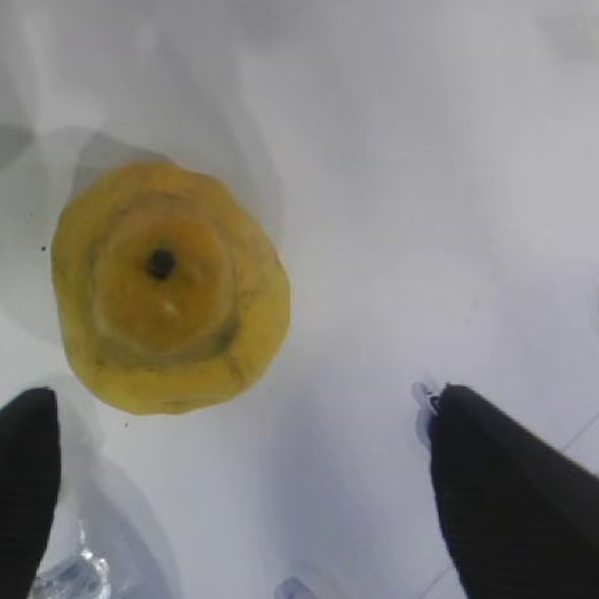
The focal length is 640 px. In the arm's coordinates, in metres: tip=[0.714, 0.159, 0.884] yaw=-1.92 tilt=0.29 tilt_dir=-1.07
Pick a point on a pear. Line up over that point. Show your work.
Pear: at (171, 288)
Where the gripper would land: (212, 365)
Offset right in the image ≈ -0.012 m
Offset up in the image ≈ 0.024 m
Image right, in the arm's axes = (cos(yaw), sin(yaw)) = (cos(-1.92), sin(-1.92)) = (-0.342, -0.940)
Image up, in the arm's axes = (-sin(yaw), cos(yaw)) = (0.940, -0.342)
Move = offset right · image right + offset up · image up = -0.012 · (-0.342, -0.940) + 0.024 · (0.940, -0.342) = (0.027, 0.003) m
Goal = tip + move = (0.714, 0.159) + (0.027, 0.003) = (0.741, 0.162) m
Distance to move = √(0.027² + 0.003²) = 0.027 m
Lined up before moving (within 0.02 m)? 0.027 ≥ 0.02, so no
